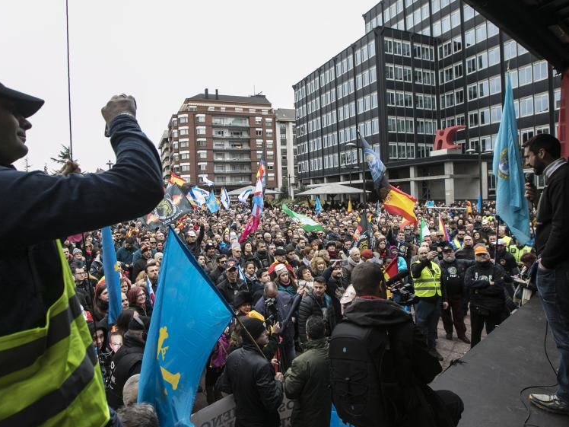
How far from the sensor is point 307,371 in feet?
12.3

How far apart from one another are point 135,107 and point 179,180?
15243 mm

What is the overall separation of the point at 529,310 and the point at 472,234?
5.82 metres

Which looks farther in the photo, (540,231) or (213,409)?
(213,409)

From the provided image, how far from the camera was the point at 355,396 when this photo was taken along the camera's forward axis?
7.65ft

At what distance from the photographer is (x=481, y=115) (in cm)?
4797

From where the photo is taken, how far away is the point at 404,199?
10.5 metres

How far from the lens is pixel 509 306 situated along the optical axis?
7.10 metres

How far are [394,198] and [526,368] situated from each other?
717 centimetres

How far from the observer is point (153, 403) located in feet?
9.65

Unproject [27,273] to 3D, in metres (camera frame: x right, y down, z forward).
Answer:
(-0.73, 0.17, 1.09)

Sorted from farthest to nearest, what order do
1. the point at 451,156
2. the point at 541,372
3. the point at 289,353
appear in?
the point at 451,156 > the point at 289,353 > the point at 541,372

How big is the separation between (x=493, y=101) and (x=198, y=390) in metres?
50.9

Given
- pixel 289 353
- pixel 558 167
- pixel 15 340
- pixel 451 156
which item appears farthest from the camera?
pixel 451 156

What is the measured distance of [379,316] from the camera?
2.35m

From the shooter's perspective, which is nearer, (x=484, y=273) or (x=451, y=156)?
(x=484, y=273)

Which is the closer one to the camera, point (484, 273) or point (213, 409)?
point (213, 409)

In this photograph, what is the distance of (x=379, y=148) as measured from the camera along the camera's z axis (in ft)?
166

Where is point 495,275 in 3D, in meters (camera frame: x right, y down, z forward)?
(3.66, 1.08, 6.85)

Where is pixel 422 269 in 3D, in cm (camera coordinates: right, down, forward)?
(247, 100, 703)

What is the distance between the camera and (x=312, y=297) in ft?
20.2

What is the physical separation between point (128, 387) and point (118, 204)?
8.93 ft

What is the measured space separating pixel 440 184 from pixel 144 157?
4670cm
